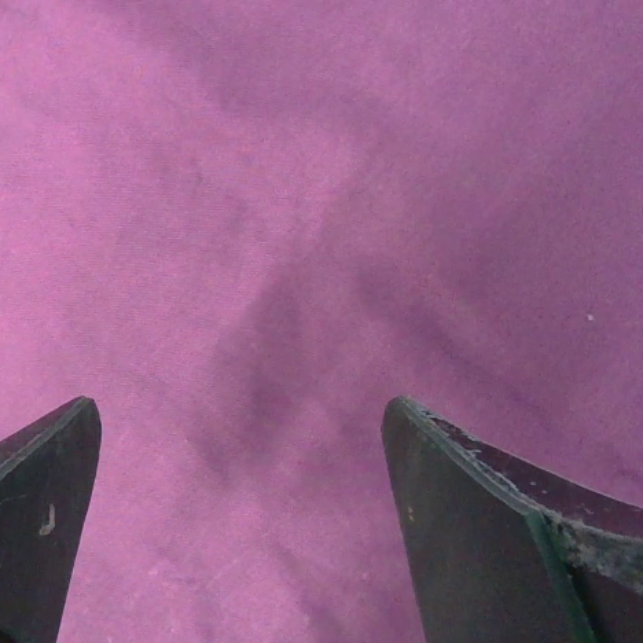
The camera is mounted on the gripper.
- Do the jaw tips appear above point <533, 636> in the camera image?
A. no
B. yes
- B.
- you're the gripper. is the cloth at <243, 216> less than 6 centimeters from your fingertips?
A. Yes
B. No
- B.
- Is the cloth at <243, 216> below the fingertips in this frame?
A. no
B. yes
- A.
